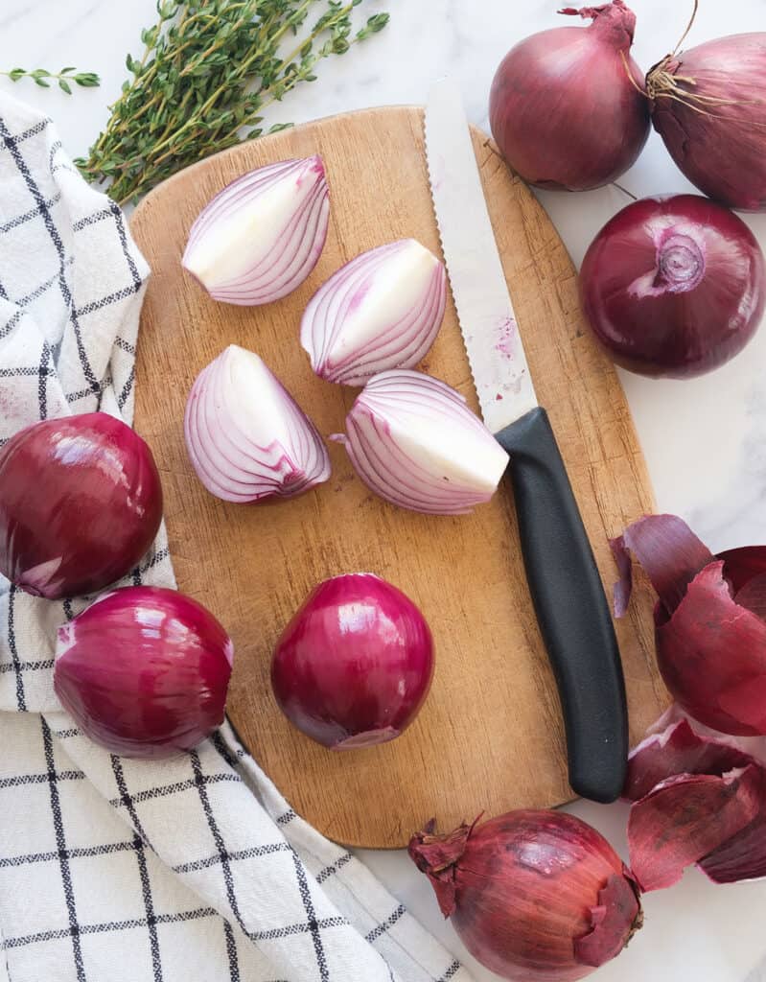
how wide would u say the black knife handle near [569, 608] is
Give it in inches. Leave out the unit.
0.8
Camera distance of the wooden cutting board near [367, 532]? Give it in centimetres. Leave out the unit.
47.2
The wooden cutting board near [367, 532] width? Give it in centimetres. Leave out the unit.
14.9
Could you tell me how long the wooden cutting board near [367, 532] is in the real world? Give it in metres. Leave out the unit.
0.223
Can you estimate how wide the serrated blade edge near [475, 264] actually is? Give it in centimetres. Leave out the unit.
1.6
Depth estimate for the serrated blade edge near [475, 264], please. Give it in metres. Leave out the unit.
0.468
